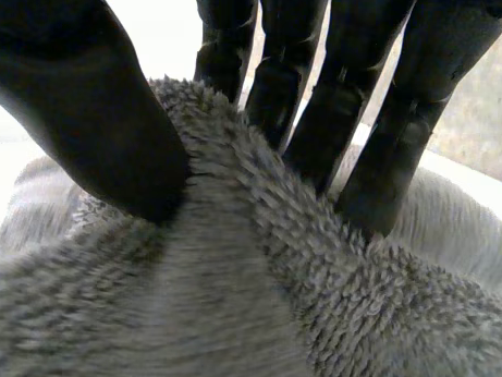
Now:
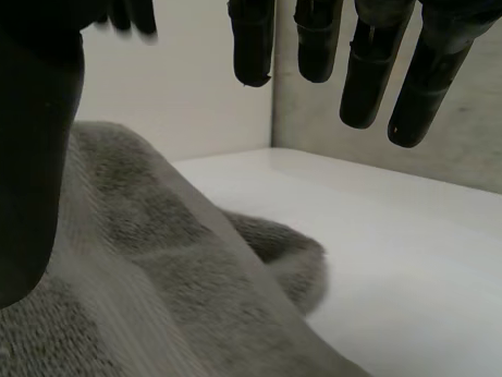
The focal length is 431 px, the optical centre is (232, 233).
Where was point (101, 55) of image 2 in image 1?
out of view
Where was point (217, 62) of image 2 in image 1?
out of view
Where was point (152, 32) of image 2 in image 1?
out of view
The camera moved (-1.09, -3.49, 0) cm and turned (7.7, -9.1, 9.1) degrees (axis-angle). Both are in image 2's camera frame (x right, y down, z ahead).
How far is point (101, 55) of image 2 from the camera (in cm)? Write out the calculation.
Match in image 1: out of view, so can't triangulate
Depth by eye ≈ 61.1 cm
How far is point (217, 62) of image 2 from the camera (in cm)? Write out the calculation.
Match in image 1: out of view, so can't triangulate
Depth by eye ≈ 72.6 cm
